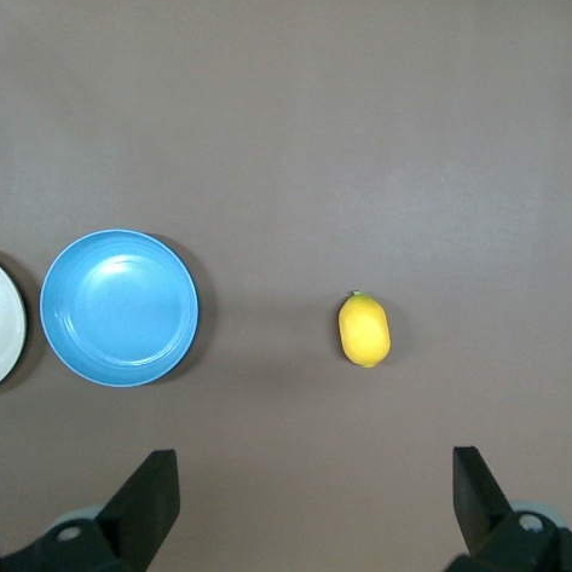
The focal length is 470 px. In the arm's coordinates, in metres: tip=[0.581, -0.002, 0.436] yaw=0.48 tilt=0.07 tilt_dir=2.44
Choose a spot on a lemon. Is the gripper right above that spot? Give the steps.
Lemon: at (364, 335)
Going straight down, the gripper lands at: (344, 317)
Error right in the image ≈ 0.024 m
Error up in the image ≈ -0.019 m
Image right, in the arm's axes = (cos(yaw), sin(yaw)) = (cos(0.48), sin(0.48)) = (0.887, 0.462)
Image up, in the arm's axes = (-sin(yaw), cos(yaw)) = (-0.462, 0.887)
Move = error right × image right + error up × image up = 0.024 × (0.887, 0.462) + (-0.019) × (-0.462, 0.887) = (0.030, -0.006) m
New position = tip + move = (0.581, -0.002) + (0.030, -0.006) = (0.611, -0.008) m
Distance to move = √(0.030² + (-0.006)²) = 0.031 m
Lined up (within 0.02 m)? 0.031 ≥ 0.02, so no
